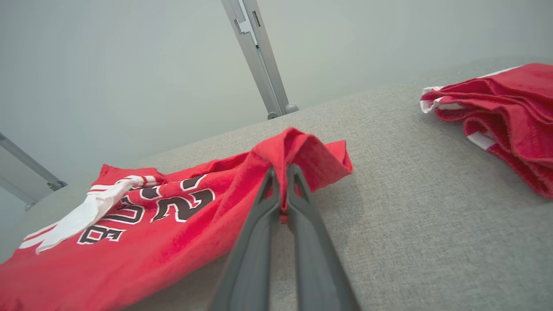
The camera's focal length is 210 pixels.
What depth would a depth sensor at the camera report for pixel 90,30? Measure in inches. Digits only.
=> 18
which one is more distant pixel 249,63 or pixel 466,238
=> pixel 249,63
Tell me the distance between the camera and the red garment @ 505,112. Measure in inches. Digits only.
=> 6
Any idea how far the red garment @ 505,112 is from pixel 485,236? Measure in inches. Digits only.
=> 3
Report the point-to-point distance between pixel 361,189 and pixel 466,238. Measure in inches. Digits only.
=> 3
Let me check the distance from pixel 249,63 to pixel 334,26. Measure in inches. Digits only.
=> 8
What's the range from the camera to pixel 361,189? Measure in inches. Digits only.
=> 8
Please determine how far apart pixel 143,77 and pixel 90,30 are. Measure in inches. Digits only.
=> 6
